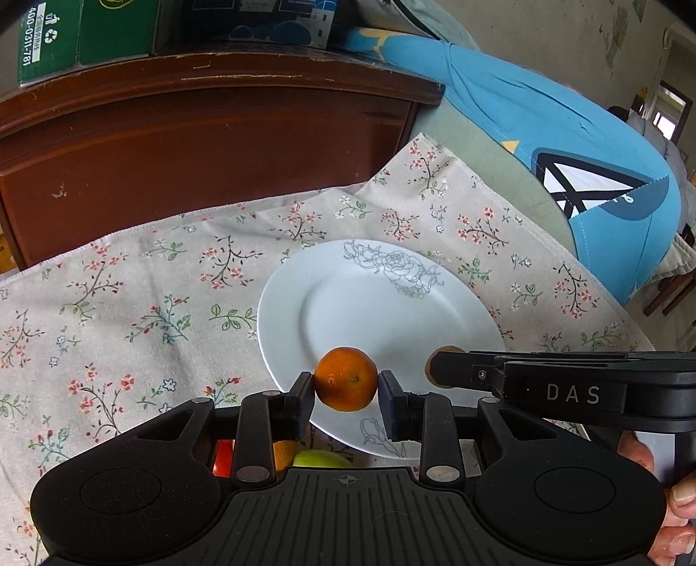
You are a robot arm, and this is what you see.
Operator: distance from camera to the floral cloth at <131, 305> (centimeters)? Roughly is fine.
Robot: about 21 centimeters
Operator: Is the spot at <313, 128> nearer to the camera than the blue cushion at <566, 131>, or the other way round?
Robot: the blue cushion at <566, 131>
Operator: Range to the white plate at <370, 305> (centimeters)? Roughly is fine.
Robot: about 26 centimeters
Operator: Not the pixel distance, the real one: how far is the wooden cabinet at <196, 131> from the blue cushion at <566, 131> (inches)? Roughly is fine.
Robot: about 13 inches
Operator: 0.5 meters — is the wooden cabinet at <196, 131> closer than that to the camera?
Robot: yes
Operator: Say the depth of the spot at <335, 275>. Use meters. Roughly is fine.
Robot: about 0.27 meters
